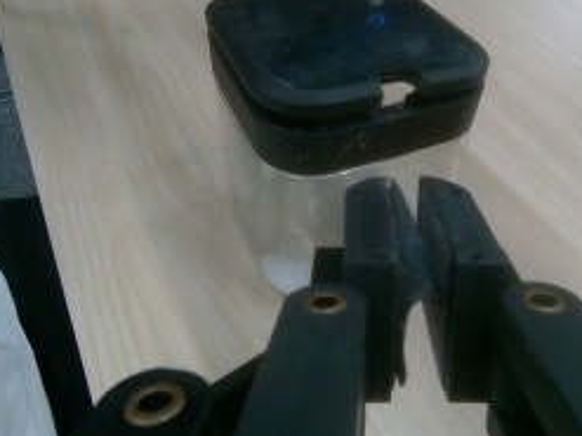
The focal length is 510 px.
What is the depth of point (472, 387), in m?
0.076
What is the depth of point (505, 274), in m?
0.072
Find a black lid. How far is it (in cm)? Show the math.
Pixel: (319, 36)
Endpoints: (223, 86), (456, 28)
Span in pixels = √((456 - 223)² + (86 - 28)²) = 240 px
Physical span ≈ 7.3 cm
Distance from the camera = focal length · physical span / span in pixels = 510 · 7.3 / 240 = 15.5 cm
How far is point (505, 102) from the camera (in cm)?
29.3
